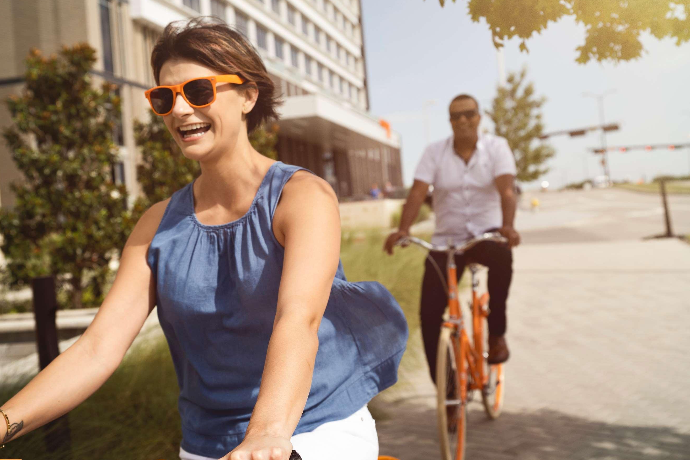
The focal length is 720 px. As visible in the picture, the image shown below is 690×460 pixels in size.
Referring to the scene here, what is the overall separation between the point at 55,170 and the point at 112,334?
7.21 metres

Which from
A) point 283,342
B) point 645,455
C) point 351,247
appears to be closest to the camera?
point 283,342

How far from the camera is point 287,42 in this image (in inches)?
1602

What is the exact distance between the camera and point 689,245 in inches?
622

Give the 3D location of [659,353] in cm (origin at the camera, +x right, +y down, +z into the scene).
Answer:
(295, 115, 687)

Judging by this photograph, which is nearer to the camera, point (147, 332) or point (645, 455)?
point (645, 455)

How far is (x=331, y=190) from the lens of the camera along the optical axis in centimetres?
173

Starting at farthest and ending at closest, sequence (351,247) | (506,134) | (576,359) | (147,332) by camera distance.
1. (506,134)
2. (351,247)
3. (576,359)
4. (147,332)

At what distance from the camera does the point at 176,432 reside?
4.10 metres

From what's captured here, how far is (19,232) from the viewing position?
27.8ft

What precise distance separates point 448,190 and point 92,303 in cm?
537

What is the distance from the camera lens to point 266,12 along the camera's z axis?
37137mm

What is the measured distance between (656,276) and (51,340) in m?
10.2

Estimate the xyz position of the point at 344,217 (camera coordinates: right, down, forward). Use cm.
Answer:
(-2, -40, 2243)

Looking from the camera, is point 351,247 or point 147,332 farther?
point 351,247

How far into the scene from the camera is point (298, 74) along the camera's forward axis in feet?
136

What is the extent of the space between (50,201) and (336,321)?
24.7 feet

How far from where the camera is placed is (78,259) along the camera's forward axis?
8.42m

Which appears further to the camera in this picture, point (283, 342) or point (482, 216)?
point (482, 216)

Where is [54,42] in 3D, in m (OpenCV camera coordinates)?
(-8.20, -5.30, 20.03)

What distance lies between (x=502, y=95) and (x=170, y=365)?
1294 inches

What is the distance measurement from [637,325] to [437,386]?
485cm

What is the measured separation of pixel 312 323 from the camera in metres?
1.54
